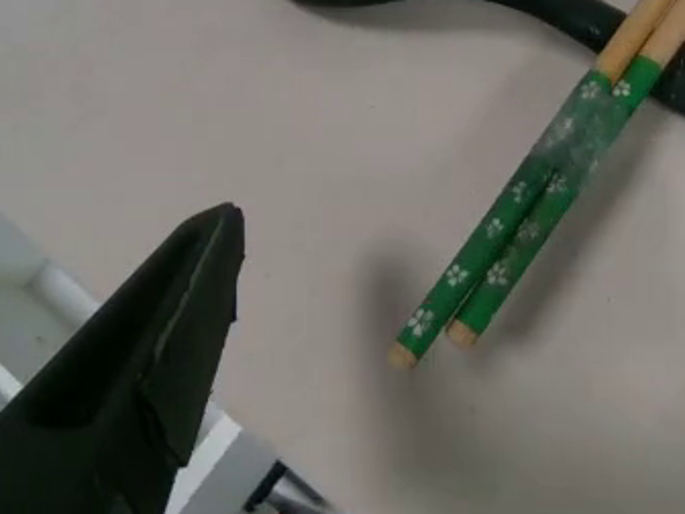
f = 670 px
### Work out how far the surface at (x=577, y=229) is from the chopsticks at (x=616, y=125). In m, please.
0.03 m.

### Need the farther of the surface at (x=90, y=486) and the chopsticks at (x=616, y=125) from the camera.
The chopsticks at (x=616, y=125).

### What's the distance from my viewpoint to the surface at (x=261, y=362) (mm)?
196 mm.

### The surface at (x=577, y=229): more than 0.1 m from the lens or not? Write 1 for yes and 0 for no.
1

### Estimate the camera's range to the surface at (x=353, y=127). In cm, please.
21 cm.

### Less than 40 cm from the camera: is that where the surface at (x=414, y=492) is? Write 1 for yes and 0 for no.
1

